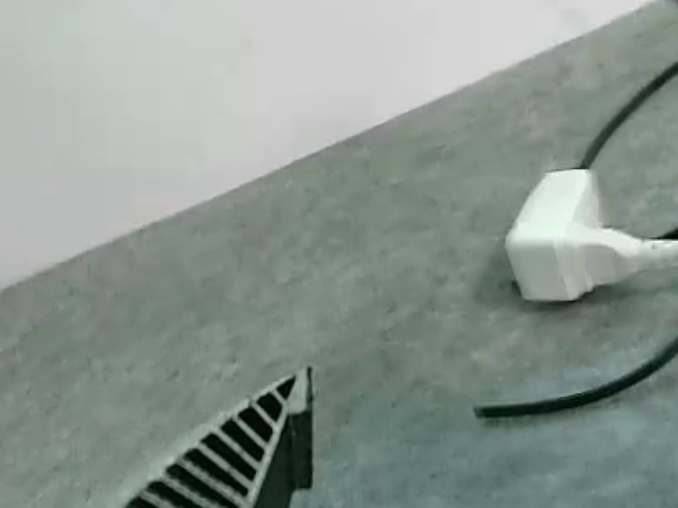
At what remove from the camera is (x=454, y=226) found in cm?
33.9

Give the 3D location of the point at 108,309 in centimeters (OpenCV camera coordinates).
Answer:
(-12.8, 3.1, 41.8)

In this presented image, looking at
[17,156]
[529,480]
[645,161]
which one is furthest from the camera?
[17,156]

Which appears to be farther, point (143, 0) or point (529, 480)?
point (143, 0)

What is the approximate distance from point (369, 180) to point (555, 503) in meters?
0.225

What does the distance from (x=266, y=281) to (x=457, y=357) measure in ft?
0.415

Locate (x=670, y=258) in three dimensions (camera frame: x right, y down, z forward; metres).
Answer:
(0.106, 0.001, 0.241)

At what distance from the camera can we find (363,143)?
0.440 m

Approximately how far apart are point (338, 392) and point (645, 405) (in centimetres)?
11.2

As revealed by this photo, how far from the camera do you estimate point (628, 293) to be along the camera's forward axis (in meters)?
0.265

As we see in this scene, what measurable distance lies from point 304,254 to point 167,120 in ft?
0.438

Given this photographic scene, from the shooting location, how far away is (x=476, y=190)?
1.161 feet

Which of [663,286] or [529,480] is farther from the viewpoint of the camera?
[663,286]

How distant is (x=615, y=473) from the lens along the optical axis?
0.704 feet

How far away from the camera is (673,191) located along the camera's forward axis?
29.5 cm

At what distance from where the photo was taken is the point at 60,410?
1.188 feet

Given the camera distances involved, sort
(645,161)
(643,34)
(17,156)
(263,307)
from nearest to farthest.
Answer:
1. (645,161)
2. (263,307)
3. (643,34)
4. (17,156)

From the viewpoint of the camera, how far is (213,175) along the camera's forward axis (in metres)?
0.463

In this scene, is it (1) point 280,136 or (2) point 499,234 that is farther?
(1) point 280,136

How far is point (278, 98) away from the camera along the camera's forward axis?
43.9 cm

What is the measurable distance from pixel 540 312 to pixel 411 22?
0.211 m

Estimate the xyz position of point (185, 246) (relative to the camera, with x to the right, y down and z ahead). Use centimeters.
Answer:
(-8.9, -0.4, 43.6)

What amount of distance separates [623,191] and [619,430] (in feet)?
0.390
